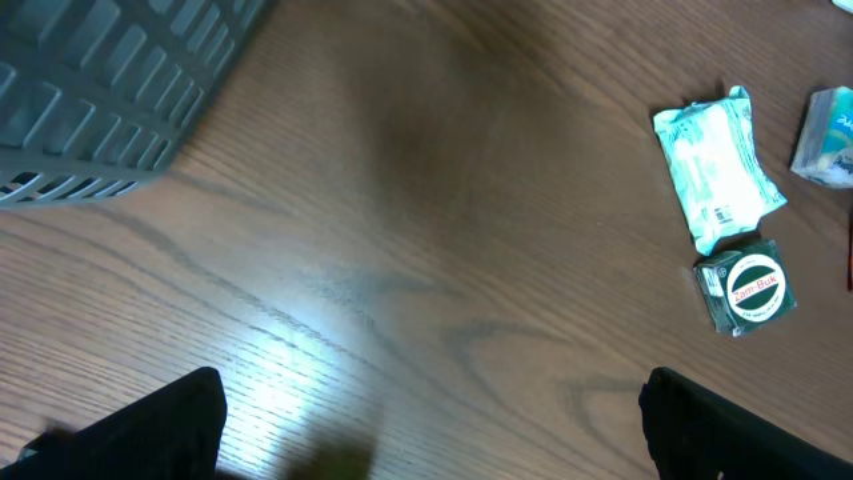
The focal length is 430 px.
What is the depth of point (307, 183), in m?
0.322
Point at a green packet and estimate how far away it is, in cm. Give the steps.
Position in the image: (741, 278)
Endpoints: (706, 303), (785, 273)
Apparent size = sqrt((785 - 706)^2 + (303 - 273)^2) = 85 px
Real size ≈ 7.0 cm
Depth = focal length * real size / apparent size = 430 * 7.0 / 85 = 35.4 cm
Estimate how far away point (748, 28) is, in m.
0.377
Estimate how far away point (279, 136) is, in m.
0.319
